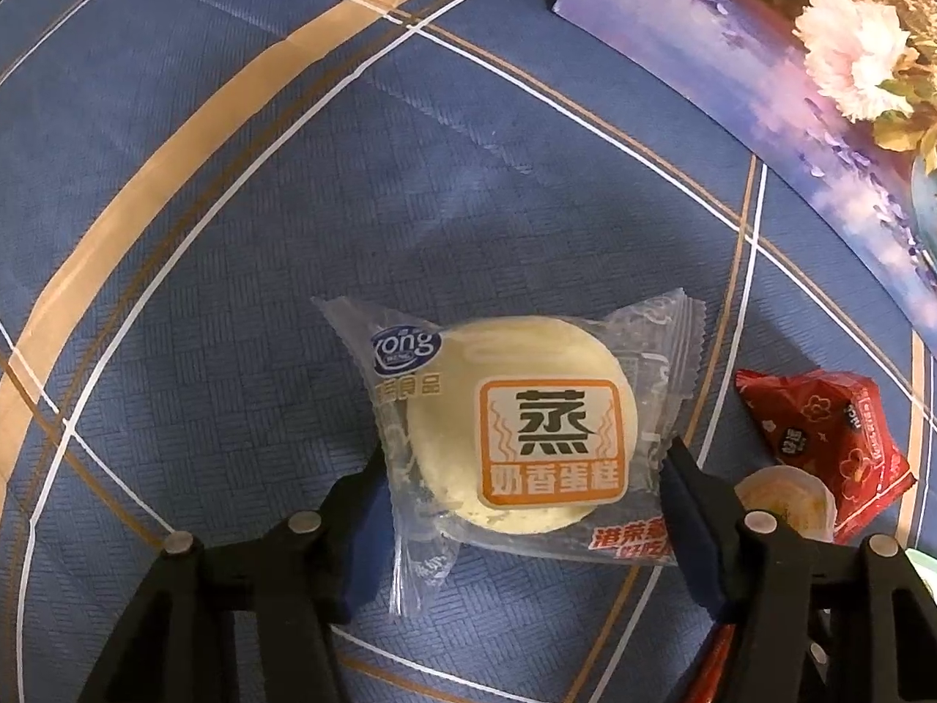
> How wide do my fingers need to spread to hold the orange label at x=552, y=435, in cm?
3.1 centimetres.
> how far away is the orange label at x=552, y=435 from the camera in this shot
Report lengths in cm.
9.1 centimetres.
